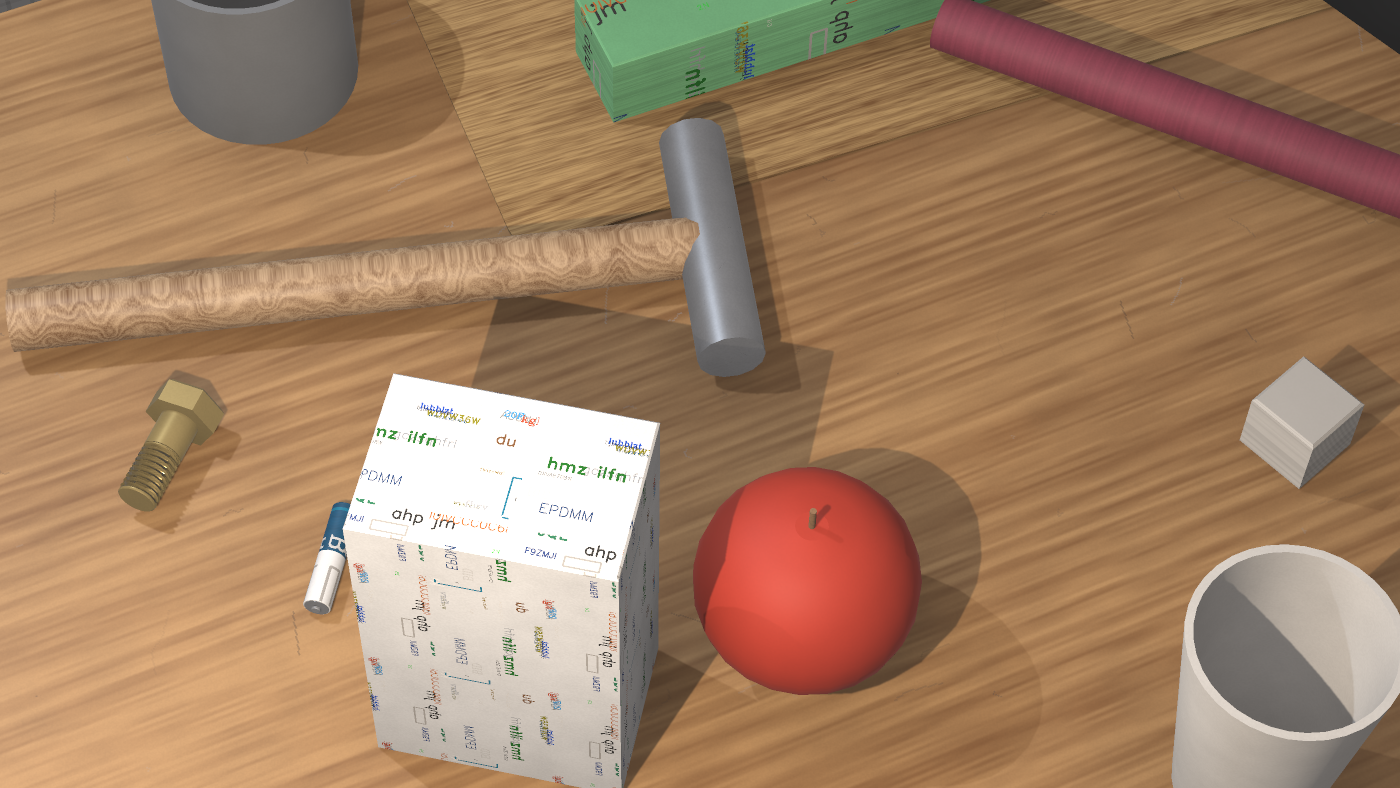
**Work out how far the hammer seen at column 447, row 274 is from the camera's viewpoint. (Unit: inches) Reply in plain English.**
About 45.8 in from the camera.

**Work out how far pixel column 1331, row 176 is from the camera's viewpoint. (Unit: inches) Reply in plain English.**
About 47.4 in from the camera.

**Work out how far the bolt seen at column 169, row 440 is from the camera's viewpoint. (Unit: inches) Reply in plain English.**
About 44.2 in from the camera.

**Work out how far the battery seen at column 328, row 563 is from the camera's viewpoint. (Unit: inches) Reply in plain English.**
About 43.5 in from the camera.

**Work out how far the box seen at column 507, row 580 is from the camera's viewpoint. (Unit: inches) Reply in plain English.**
About 37.5 in from the camera.

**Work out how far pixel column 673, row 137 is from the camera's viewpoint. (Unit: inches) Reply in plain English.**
About 47.3 in from the camera.

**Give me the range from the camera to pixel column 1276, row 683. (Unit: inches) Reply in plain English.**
Looks like 41.8 in.

